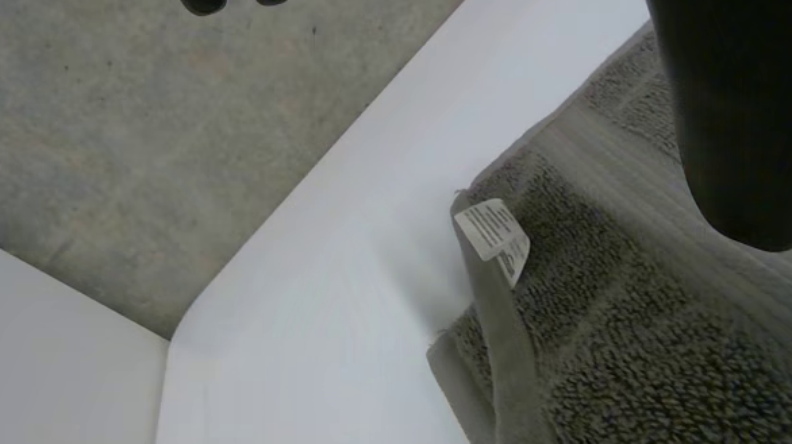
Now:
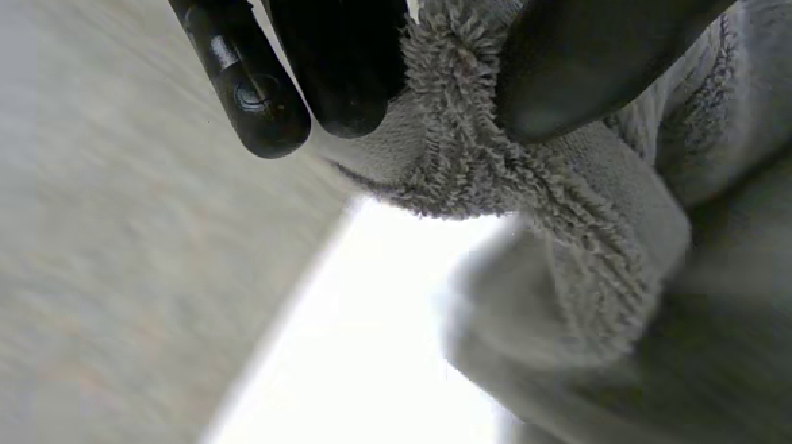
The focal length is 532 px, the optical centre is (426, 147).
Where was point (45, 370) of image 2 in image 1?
[180, 53]
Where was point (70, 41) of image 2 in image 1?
out of view
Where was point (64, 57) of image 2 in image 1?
out of view
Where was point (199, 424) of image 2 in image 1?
[311, 145]
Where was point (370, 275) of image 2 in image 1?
[523, 16]
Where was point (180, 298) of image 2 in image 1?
[309, 17]
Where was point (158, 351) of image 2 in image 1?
[283, 64]
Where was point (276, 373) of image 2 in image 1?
[399, 105]
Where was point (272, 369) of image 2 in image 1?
[394, 102]
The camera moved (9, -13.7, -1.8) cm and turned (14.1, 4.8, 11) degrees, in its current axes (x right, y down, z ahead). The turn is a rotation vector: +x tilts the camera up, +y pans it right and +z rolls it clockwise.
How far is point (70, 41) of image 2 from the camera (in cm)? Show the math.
Same point in image 1: out of view, so can't triangulate
Estimated depth: about 55.2 cm
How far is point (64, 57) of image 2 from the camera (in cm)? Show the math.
Same point in image 1: out of view, so can't triangulate
Estimated depth: about 54.9 cm
